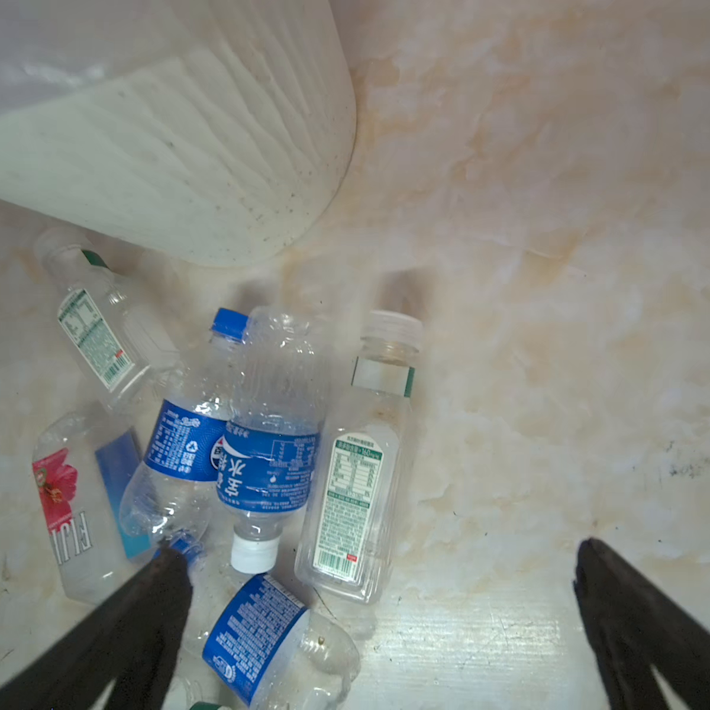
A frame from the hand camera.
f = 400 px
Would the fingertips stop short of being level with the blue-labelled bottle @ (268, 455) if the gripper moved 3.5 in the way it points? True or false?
True.
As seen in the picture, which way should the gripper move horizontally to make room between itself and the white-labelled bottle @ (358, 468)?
Right.
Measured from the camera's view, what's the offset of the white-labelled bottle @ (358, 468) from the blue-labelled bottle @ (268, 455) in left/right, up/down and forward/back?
2.3 in to the right, 0.1 in down and 0.6 in back.
